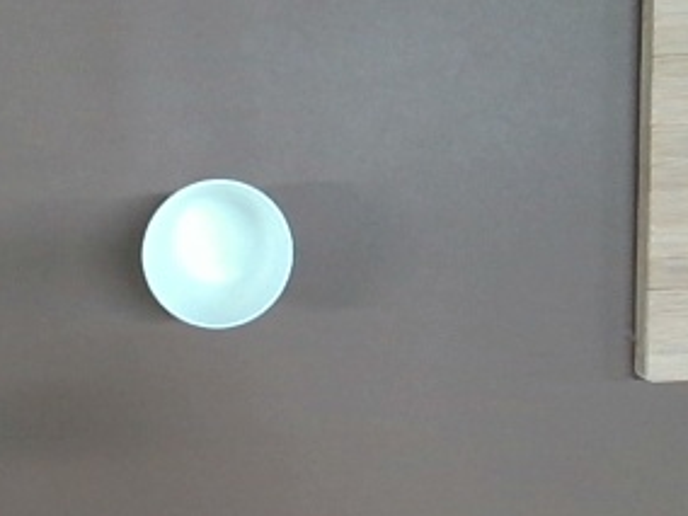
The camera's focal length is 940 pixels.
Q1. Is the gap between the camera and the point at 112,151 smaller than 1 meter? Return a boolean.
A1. True

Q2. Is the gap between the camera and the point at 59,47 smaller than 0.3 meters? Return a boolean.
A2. False

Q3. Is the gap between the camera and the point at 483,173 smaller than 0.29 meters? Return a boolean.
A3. False

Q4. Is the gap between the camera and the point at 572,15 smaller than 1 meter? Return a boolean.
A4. True

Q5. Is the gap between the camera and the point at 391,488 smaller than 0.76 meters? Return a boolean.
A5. True

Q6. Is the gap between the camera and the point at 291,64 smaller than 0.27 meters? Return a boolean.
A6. False

